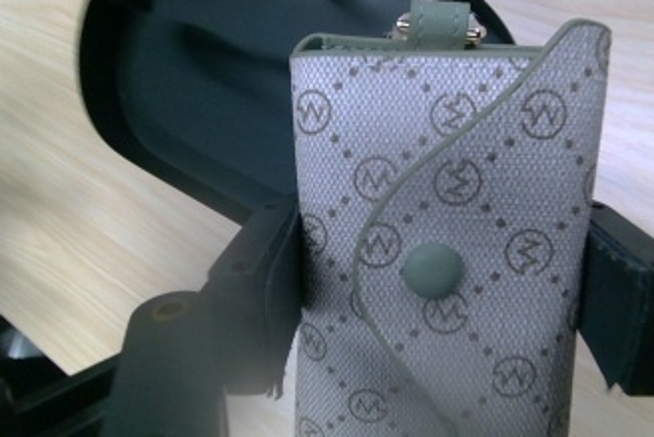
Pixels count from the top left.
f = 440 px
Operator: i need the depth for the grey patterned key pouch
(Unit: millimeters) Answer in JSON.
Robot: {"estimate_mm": 74}
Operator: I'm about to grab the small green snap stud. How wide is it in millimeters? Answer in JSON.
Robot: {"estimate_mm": 11}
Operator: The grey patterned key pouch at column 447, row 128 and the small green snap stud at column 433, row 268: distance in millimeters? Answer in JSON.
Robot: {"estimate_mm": 24}
